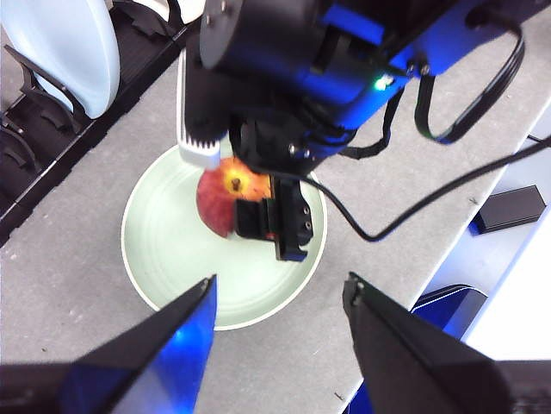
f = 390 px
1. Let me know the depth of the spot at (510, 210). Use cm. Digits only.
106.9
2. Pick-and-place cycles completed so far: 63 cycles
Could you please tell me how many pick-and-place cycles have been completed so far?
63 cycles
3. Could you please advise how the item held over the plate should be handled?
Gently, with a light grip
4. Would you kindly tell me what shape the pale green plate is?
The pale green plate is round.
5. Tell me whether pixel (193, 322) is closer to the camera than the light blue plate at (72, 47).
Yes
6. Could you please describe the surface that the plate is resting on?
It is resting on a grey, speckled tabletop or counter.
